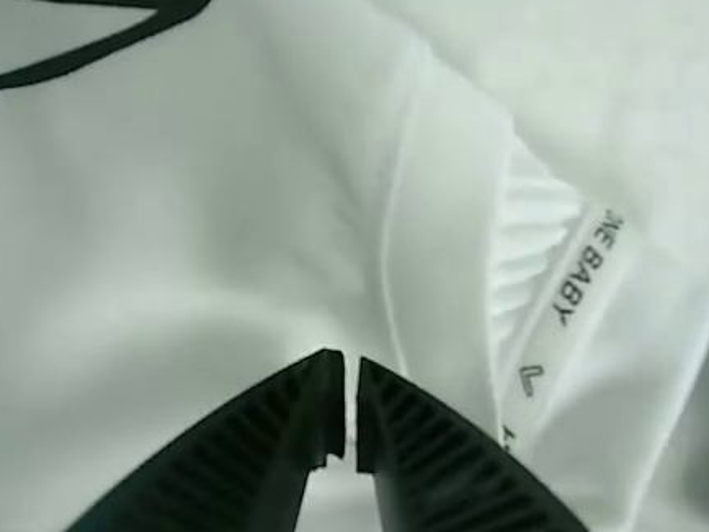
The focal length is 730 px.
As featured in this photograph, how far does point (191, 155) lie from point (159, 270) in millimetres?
23

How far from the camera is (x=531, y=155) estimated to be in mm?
140

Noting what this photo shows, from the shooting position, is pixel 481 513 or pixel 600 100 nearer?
pixel 481 513

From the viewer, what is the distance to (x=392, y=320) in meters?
0.14

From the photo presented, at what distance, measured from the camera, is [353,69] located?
0.441 feet

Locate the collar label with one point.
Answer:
(577, 288)

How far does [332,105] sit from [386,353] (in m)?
0.05

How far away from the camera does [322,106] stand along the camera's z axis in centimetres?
13.7

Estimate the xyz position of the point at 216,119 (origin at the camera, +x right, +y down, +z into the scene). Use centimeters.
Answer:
(-2.6, -2.7, 13.8)

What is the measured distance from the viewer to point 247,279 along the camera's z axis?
145 millimetres

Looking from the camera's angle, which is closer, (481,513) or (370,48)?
(481,513)

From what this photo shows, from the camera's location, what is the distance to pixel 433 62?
0.444 feet

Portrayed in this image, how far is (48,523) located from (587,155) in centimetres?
13.1

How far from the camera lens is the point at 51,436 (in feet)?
0.49

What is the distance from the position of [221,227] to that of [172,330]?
23 millimetres

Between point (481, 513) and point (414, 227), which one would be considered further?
point (414, 227)

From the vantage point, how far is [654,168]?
14.3 centimetres

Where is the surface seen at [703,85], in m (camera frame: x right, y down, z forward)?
(0.067, -0.035, 0.140)
